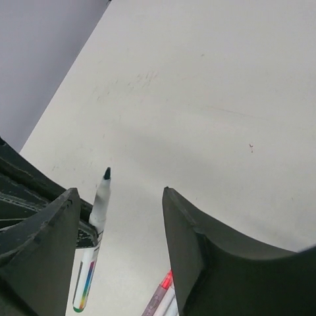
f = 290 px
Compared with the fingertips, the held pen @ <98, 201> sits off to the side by 1.3 cm to the left.
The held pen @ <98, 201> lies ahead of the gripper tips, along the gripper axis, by 0.5 cm.
